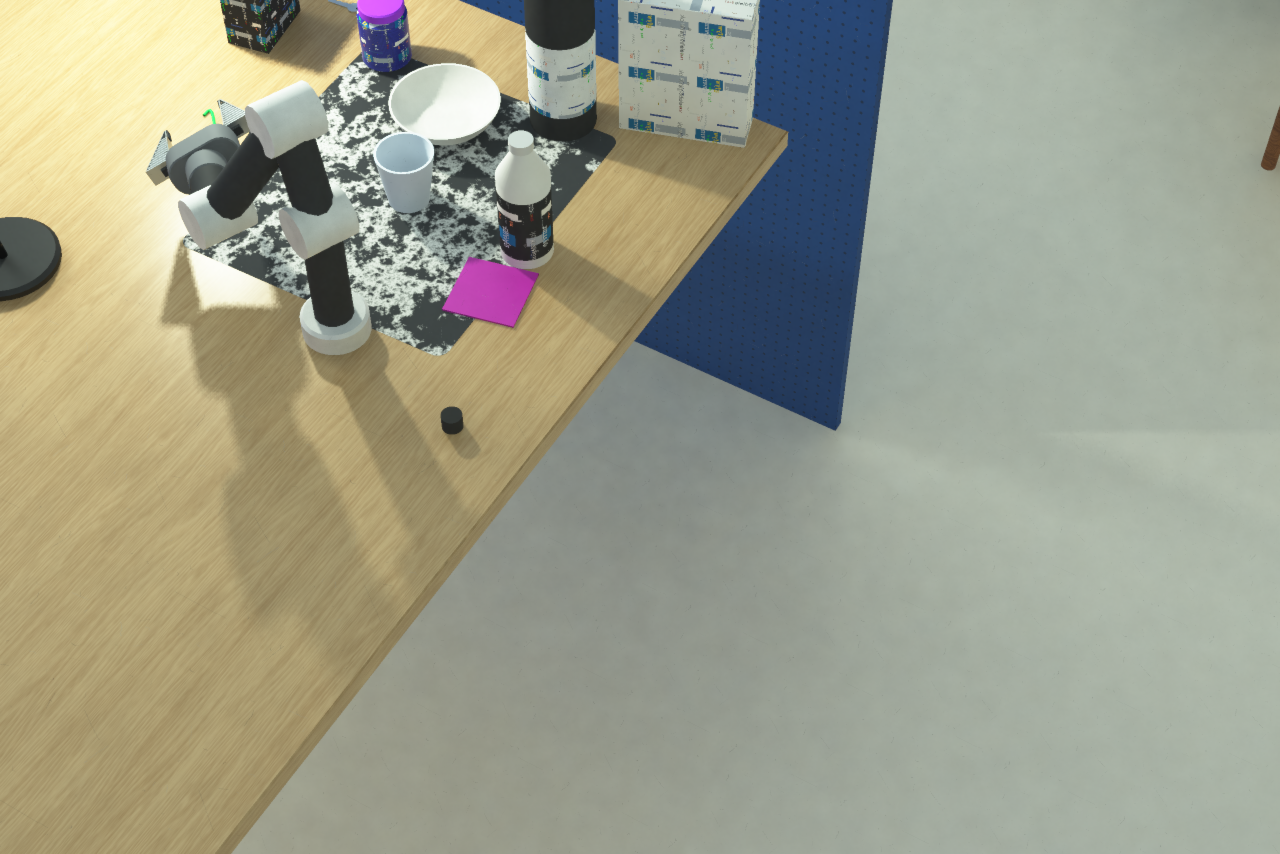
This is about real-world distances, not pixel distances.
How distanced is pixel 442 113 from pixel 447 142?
9.0cm

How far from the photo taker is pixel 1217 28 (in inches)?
166.49

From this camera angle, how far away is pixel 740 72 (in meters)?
2.60

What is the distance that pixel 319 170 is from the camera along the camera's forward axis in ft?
7.55

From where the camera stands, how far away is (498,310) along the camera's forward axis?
2519 mm

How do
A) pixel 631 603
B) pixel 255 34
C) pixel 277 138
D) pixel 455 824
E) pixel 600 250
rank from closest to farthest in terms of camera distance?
pixel 277 138 → pixel 600 250 → pixel 255 34 → pixel 455 824 → pixel 631 603

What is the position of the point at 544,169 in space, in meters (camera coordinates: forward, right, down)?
(2.473, -0.114, -0.306)

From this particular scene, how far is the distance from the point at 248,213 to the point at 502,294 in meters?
0.33

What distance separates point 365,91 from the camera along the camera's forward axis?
2767 mm

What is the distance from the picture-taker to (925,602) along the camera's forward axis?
10.989 ft

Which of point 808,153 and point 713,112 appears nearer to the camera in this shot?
point 713,112

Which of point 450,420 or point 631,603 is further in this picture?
point 631,603

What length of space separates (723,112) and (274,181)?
58.1 cm

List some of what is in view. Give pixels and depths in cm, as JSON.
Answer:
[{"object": "cup", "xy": [405, 170], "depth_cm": 263.9}, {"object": "bottle", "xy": [524, 204], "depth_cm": 247.8}]

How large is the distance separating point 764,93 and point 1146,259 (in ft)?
3.50

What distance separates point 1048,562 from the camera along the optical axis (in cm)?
339.9

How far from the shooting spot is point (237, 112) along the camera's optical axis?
8.257ft

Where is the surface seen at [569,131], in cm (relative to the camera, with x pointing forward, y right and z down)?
(269.5, -9.1, -38.3)
